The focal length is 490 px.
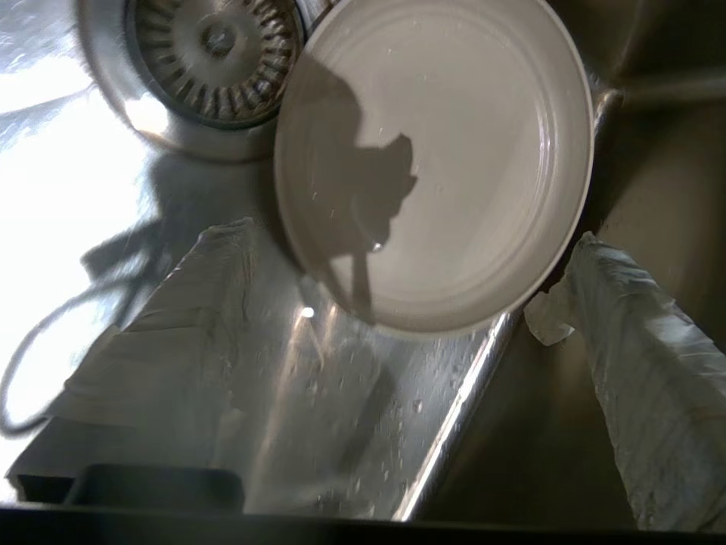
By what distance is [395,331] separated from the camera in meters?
0.31

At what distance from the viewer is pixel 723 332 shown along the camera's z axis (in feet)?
0.80

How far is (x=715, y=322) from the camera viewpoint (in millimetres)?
247

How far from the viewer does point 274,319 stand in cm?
29.3

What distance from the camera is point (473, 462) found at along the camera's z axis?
1.124 feet

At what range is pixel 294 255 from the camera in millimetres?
277

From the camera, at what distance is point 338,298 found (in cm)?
28.6

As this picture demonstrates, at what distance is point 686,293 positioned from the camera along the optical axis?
0.865 ft
